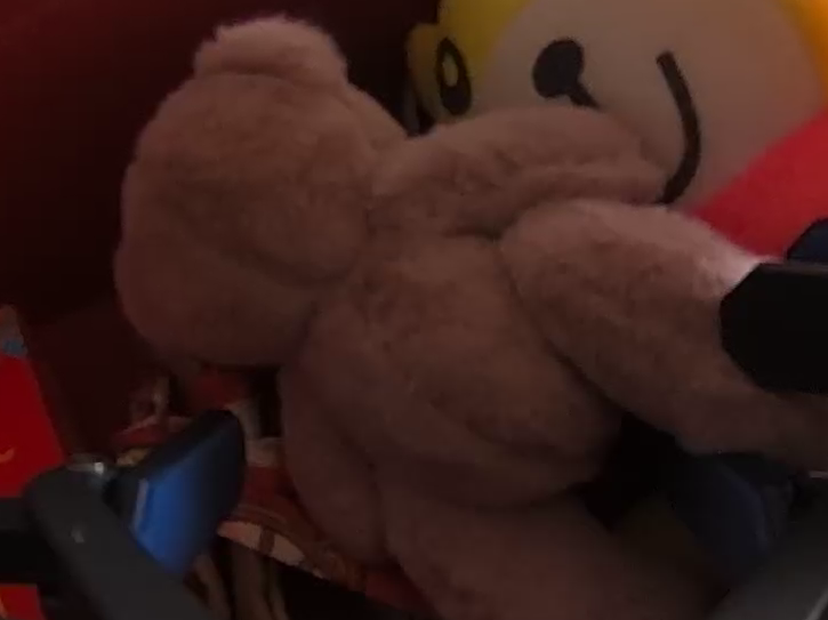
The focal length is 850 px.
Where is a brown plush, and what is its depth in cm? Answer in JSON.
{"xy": [460, 302], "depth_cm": 13.8}
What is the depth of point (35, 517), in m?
0.082
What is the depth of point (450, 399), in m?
0.135
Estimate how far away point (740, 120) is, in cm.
14.7
